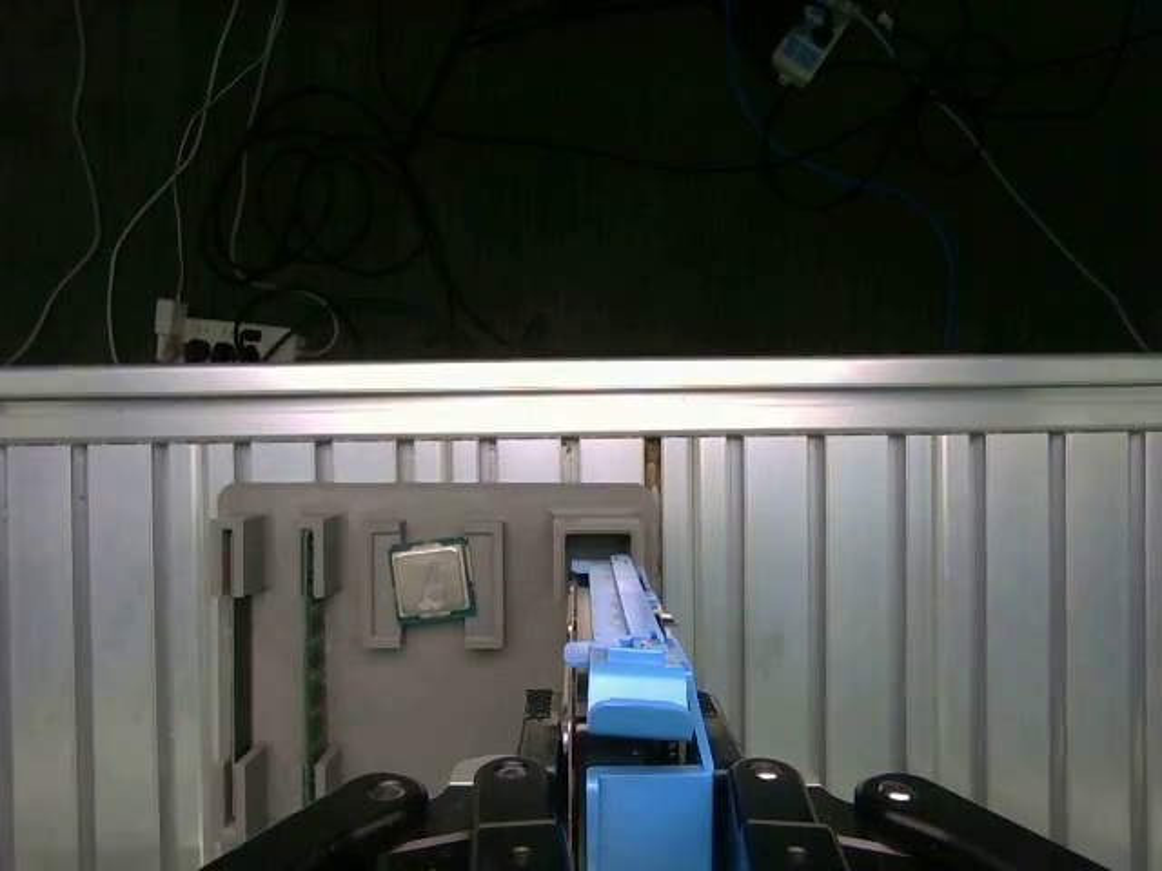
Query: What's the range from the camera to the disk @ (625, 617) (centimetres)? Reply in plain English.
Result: The z-distance from the camera to the disk @ (625, 617) is 17.7 cm.
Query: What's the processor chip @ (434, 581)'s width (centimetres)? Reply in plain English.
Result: The processor chip @ (434, 581) measures 3.6 cm across.
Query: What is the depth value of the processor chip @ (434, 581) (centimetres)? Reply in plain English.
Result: Looking through the camera, the processor chip @ (434, 581) is about 32.8 cm away.
